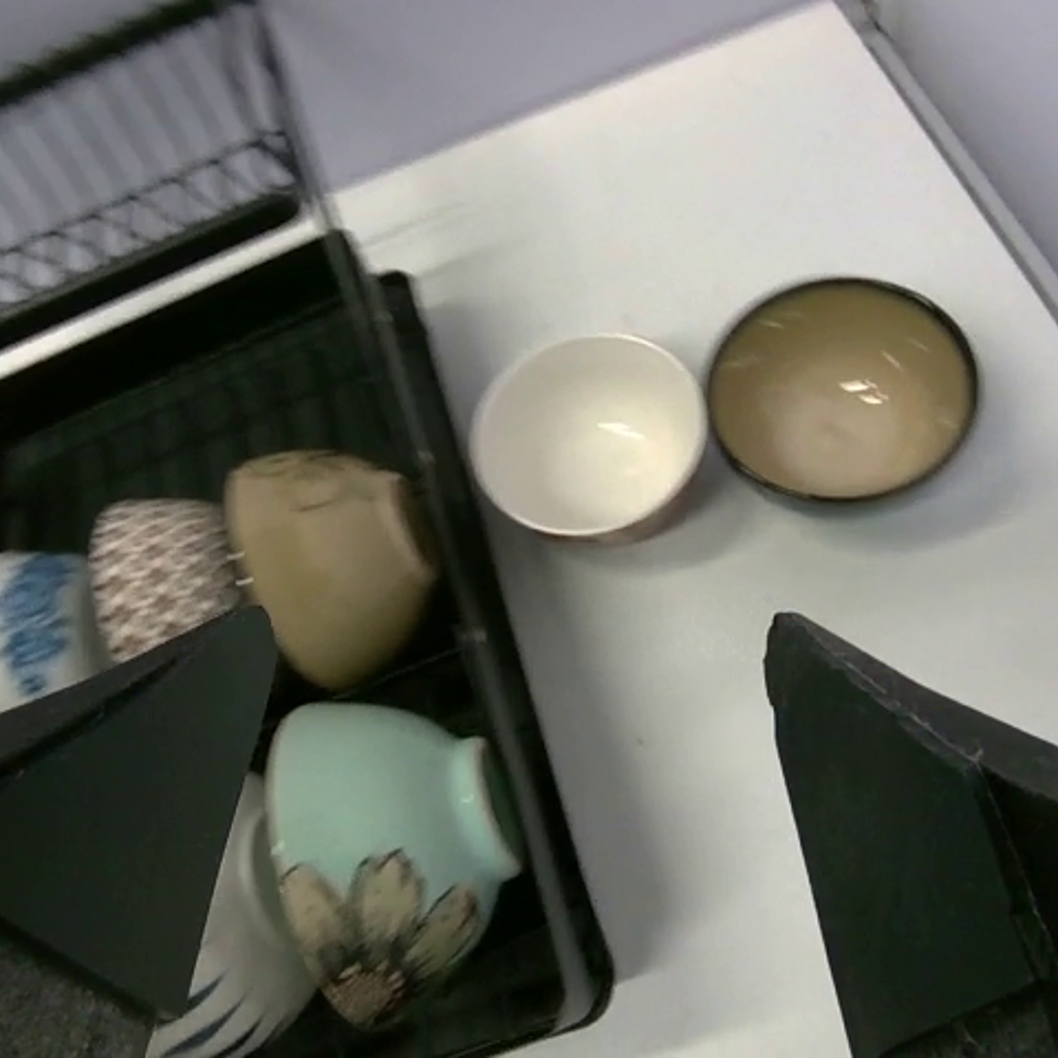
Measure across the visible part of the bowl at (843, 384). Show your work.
Real size: about 12.2 cm
Edges: (708, 389), (977, 389)
Size in the image = 977 - 708 = 269 px
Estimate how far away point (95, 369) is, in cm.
51.4
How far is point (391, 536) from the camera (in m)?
0.36
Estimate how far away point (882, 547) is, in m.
0.44
